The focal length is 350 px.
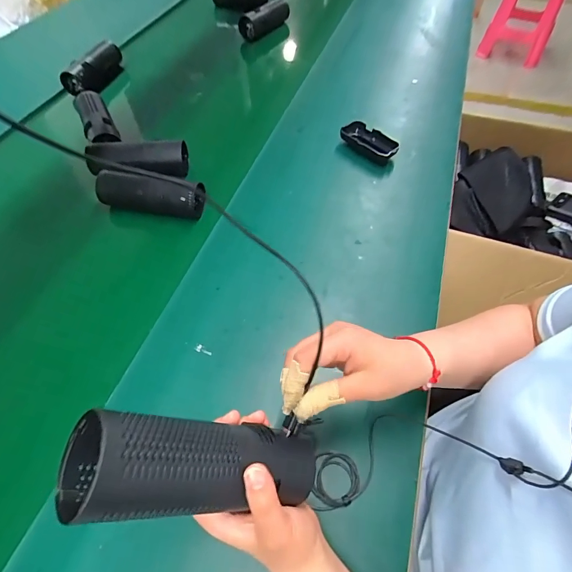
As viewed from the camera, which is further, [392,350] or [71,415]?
[71,415]

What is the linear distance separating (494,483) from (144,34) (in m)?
1.522

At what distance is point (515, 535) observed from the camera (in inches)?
8.53

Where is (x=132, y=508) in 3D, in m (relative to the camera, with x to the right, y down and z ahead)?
(-0.080, 0.116, 0.184)

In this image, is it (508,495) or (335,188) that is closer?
(508,495)

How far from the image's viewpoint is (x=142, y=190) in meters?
0.555

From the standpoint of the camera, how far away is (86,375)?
53.5cm

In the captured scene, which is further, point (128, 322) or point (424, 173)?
point (424, 173)

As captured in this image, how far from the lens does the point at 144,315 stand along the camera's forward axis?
21.79 inches

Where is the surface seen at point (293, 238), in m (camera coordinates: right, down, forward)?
(0.011, -0.070, 0.524)

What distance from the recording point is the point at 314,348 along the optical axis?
0.890 ft

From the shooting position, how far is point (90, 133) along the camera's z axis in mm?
654

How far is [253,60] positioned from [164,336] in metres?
0.998

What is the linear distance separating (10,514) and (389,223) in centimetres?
65.9

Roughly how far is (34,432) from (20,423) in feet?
0.073

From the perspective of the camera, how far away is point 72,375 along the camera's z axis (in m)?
0.529

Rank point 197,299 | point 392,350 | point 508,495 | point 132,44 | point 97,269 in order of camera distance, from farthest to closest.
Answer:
1. point 132,44
2. point 97,269
3. point 197,299
4. point 392,350
5. point 508,495

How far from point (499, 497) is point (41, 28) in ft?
6.012

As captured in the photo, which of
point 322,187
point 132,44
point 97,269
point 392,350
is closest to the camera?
point 392,350

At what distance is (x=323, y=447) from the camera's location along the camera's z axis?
0.372 meters

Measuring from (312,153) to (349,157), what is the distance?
0.071m

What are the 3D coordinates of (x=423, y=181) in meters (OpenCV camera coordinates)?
(0.249, -0.191, 0.644)

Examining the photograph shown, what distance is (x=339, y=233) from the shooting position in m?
0.550
